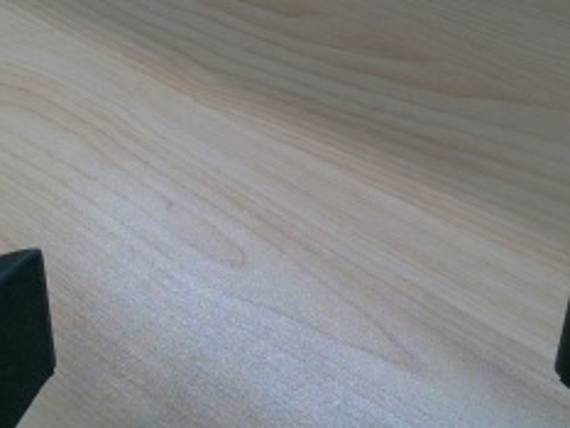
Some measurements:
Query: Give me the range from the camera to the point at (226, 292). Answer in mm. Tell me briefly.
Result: Relative to the camera, the point at (226, 292) sits at a depth of 116 mm.
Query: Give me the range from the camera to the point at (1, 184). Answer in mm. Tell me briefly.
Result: Relative to the camera, the point at (1, 184) sits at a depth of 129 mm.
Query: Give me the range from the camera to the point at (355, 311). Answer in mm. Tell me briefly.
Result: Relative to the camera, the point at (355, 311) sits at a depth of 117 mm.
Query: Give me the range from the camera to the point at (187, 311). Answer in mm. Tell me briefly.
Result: Relative to the camera, the point at (187, 311) sits at a depth of 111 mm.
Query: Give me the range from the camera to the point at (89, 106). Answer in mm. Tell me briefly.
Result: Relative to the camera, the point at (89, 106) sits at a depth of 153 mm.
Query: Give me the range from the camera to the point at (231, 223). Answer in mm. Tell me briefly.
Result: Relative to the camera, the point at (231, 223) sits at a depth of 130 mm.
